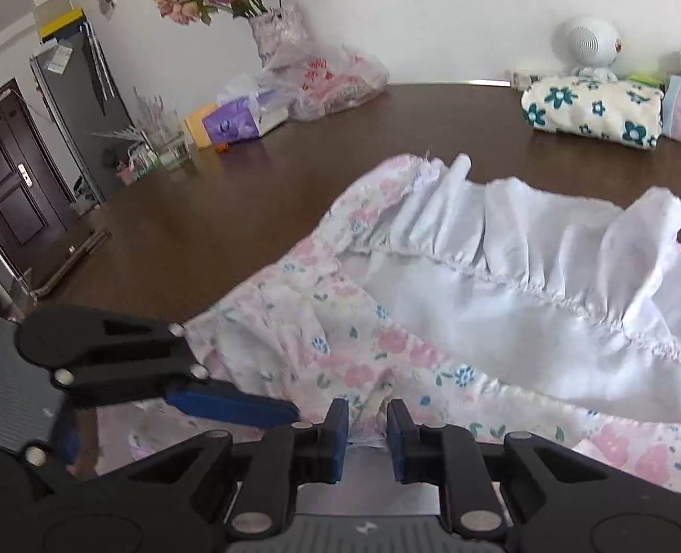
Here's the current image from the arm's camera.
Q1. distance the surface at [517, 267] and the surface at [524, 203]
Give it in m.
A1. 0.06 metres

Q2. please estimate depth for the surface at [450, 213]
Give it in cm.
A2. 26 centimetres

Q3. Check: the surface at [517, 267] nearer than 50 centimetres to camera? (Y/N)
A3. Y

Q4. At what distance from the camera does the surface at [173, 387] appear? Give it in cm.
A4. 16 centimetres

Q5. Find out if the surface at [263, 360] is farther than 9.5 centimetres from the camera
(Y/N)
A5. Y

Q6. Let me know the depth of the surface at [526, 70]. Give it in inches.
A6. 21 inches

